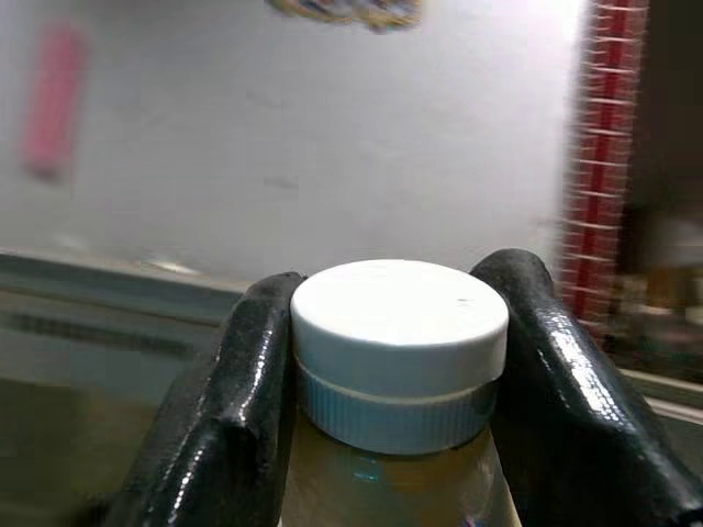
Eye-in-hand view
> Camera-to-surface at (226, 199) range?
roughly 33.3 in
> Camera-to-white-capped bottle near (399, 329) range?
roughly 2.5 in
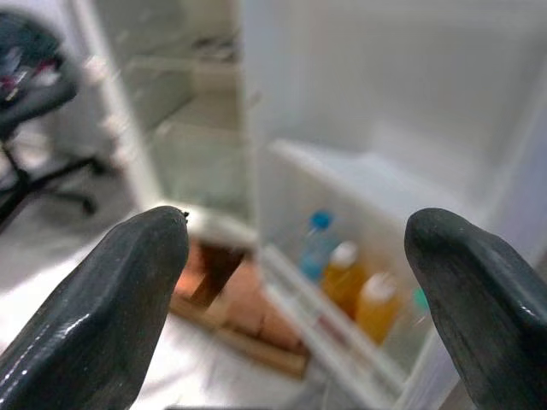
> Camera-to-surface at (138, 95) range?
roughly 32.4 in
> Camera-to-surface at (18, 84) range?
roughly 41.9 in
